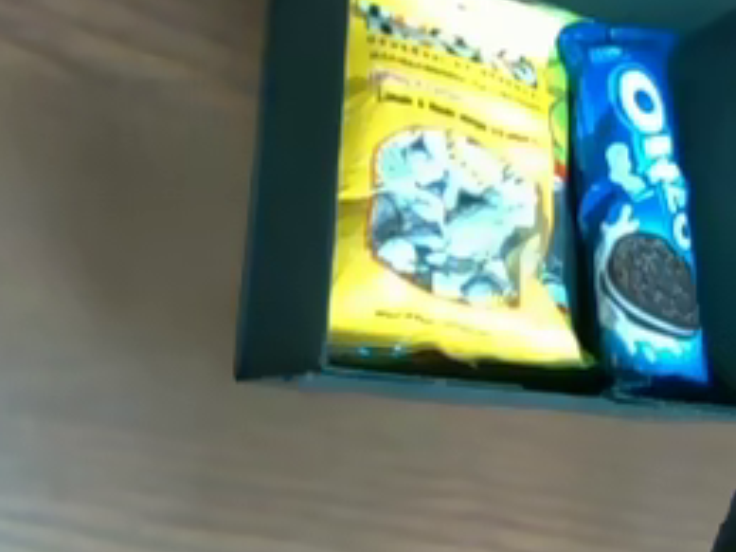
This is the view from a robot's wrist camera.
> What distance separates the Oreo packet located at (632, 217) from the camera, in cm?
That's 39.0 cm.
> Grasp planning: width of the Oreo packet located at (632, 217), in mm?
Maybe 47 mm.
